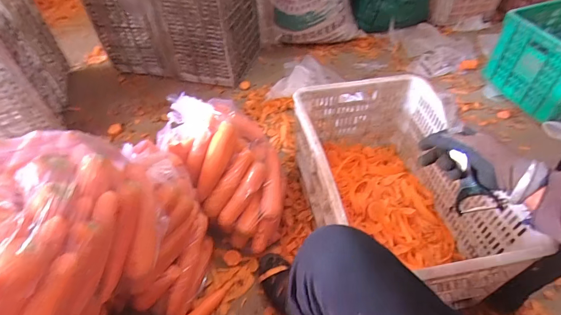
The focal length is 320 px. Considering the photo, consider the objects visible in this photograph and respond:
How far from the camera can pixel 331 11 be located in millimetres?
1421

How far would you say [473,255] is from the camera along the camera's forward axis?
0.745m

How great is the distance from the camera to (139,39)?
1312 mm

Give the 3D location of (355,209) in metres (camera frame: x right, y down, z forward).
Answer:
(0.187, 0.131, 0.805)

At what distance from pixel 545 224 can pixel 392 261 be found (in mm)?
214

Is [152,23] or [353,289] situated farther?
[152,23]

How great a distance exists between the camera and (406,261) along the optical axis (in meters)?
0.738

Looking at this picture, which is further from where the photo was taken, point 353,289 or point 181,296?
point 181,296

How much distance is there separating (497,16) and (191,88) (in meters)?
1.502

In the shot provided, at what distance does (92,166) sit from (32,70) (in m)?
0.896

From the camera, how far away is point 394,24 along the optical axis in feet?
5.040

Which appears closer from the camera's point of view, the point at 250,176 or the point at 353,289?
the point at 353,289

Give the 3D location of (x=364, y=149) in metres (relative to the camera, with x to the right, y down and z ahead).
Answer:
(0.259, -0.025, 0.998)

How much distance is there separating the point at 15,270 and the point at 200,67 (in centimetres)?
104.2

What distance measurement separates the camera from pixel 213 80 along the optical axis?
51.04 inches

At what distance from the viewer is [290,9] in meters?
1.384

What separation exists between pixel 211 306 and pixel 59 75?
1.091m

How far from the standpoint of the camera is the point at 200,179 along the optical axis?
736 millimetres

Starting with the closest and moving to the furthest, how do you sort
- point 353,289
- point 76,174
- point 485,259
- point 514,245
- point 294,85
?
point 353,289, point 76,174, point 485,259, point 514,245, point 294,85

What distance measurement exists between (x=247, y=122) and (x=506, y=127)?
0.900 meters

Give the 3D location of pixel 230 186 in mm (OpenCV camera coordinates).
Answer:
(-118, 68, 756)

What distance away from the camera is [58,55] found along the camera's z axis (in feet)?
4.297

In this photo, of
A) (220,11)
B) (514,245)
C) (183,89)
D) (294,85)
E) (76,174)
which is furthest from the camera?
(183,89)
